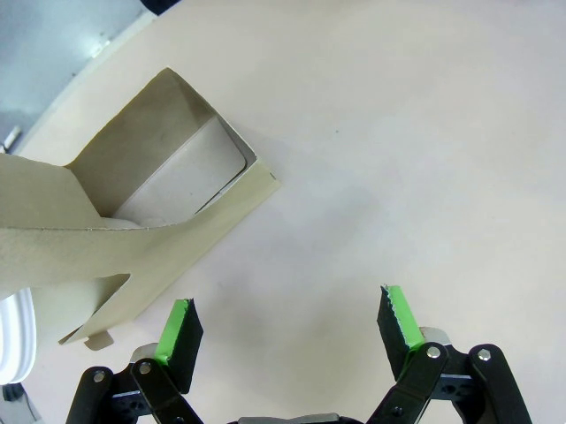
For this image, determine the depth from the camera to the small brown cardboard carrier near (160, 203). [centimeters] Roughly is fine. approx. 26 cm
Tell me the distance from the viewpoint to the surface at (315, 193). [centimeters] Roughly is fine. approx. 24 cm
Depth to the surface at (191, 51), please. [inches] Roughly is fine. approx. 11 in
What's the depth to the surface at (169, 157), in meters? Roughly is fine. approx. 0.26 m
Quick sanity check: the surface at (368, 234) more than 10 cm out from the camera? yes
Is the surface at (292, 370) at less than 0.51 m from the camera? yes
